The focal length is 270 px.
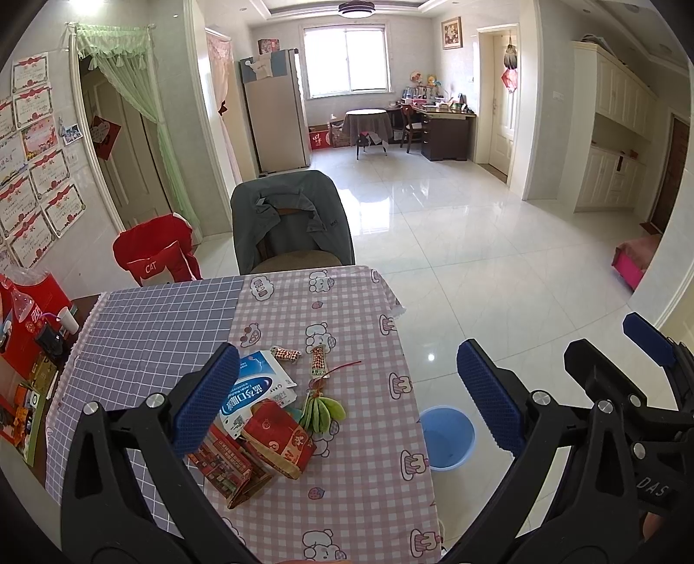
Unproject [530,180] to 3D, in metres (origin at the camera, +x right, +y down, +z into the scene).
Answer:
(2.028, -0.969, 2.371)

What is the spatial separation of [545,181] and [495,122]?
122.2 cm

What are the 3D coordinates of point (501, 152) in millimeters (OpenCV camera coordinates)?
(2147, -1624, 3069)

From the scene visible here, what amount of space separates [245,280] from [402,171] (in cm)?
299.0

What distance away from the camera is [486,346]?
125.0cm

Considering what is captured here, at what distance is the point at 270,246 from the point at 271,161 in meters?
2.698

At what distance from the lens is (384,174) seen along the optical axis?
317.2 centimetres

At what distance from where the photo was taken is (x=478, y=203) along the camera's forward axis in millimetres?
2468

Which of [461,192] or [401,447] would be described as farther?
[461,192]

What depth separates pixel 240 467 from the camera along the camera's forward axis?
31.7cm

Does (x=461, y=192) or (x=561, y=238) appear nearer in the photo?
(x=561, y=238)

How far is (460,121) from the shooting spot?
317.7 centimetres

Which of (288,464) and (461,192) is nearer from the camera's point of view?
(288,464)

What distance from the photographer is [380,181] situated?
301.1cm

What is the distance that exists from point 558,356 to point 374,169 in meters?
2.959

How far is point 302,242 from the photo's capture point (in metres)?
1.318

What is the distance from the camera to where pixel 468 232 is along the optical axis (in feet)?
6.822

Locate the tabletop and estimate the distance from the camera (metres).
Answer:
(174, 321), 0.600 metres
